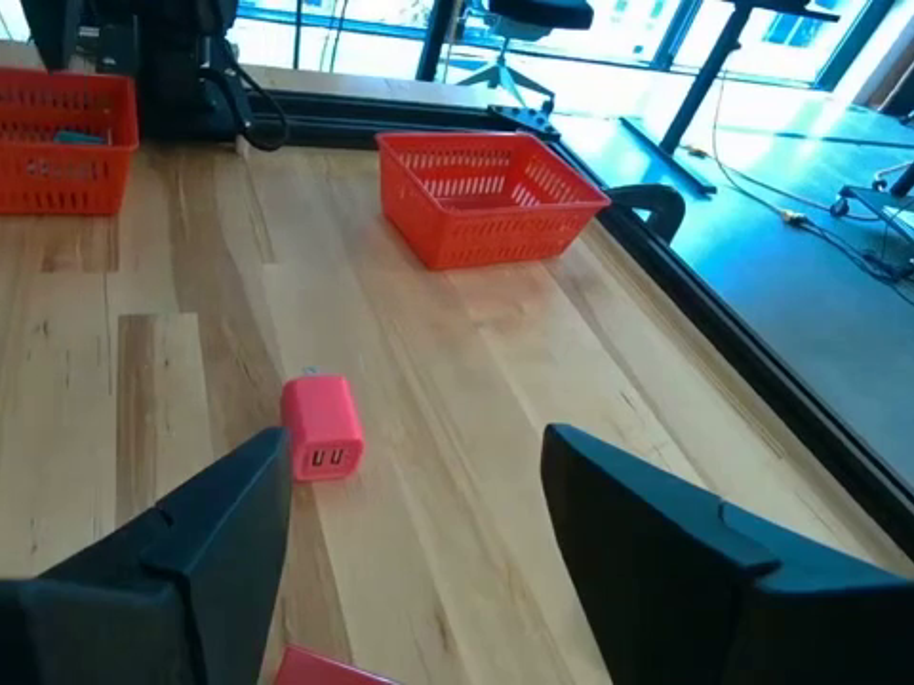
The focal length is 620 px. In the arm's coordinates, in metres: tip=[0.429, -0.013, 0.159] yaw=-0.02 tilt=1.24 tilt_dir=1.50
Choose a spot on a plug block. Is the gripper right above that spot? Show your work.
Plug block: pixel (322, 427)
Spot straight below the gripper: below the image
Error right in the image ≈ -0.013 m
Error up in the image ≈ 0.122 m
Image right, in the arm's axes = (cos(yaw), sin(yaw)) = (cos(-0.02), sin(-0.02)) = (1.000, -0.020)
Image up, in the arm's axes = (-sin(yaw), cos(yaw)) = (0.020, 1.000)
Move = error right × image right + error up × image up = -0.013 × (1.000, -0.020) + 0.122 × (0.020, 1.000) = (-0.011, 0.122) m
Target = tip + move = (0.429, -0.013) + (-0.011, 0.122) = (0.418, 0.109) m
Distance to move = √((-0.011)² + 0.122²) = 0.122 m
Lined up (within 0.02 m)? 0.122 ≥ 0.02, so no
